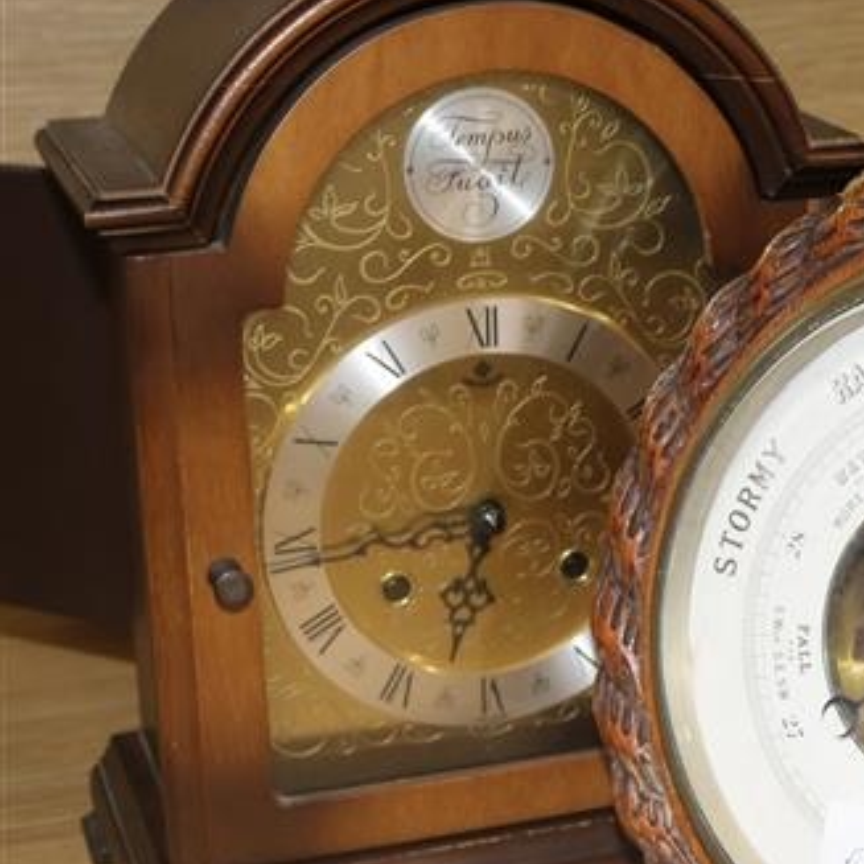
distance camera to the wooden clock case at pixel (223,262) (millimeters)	885
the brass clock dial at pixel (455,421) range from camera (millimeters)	922
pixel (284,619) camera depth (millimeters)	914
